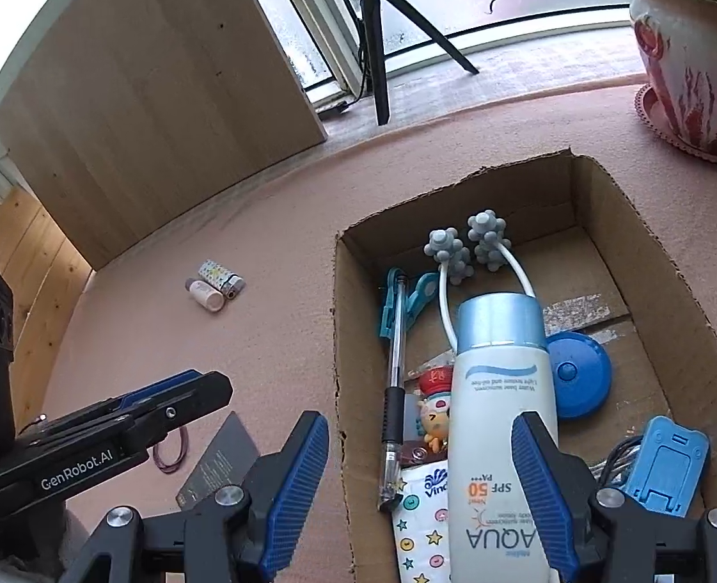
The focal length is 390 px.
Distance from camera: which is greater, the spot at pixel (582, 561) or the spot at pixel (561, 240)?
The spot at pixel (561, 240).

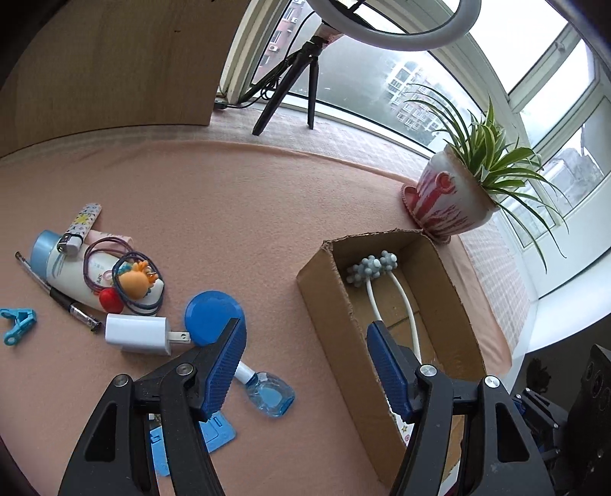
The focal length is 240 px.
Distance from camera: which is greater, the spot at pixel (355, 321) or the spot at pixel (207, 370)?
The spot at pixel (355, 321).

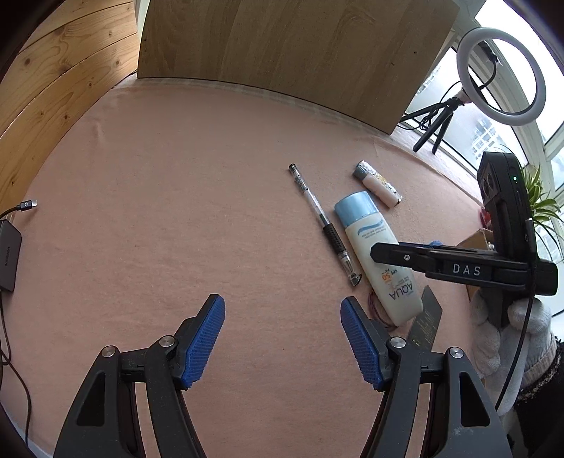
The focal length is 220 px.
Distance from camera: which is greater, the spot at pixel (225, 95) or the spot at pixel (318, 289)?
The spot at pixel (225, 95).

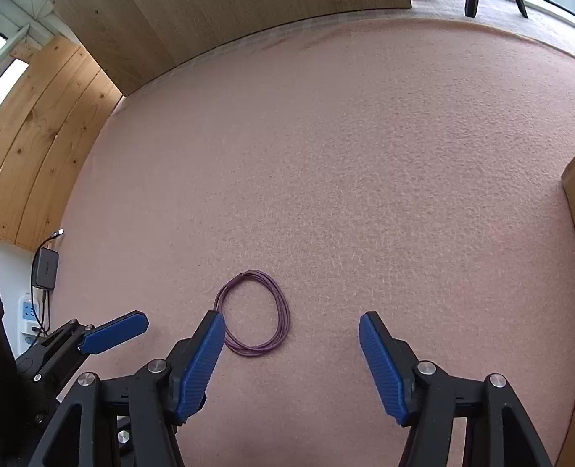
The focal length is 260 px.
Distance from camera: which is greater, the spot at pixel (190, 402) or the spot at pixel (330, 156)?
The spot at pixel (330, 156).

